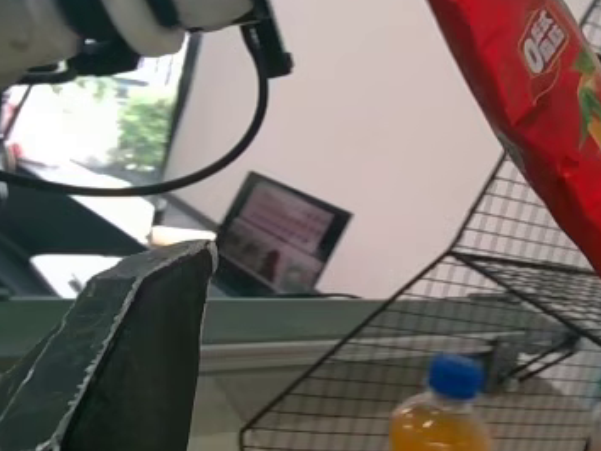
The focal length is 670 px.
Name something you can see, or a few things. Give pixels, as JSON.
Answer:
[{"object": "red bag", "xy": [525, 72]}]

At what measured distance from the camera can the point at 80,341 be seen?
0.070 metres

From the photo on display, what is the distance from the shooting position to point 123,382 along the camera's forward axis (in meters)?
0.071

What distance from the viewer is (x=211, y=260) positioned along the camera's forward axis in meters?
0.105

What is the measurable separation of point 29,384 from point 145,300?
0.052ft

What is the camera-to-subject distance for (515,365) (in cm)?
71.4

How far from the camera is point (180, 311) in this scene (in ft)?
0.299

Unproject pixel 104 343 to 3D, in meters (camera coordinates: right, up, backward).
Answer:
(-0.019, -0.012, -0.070)

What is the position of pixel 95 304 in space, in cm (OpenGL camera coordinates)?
(-2.2, -0.8, -7.6)

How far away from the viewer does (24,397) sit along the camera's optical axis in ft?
0.215

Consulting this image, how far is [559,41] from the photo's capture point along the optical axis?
137mm

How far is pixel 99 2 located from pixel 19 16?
3.0cm

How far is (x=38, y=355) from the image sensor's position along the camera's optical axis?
0.230 feet
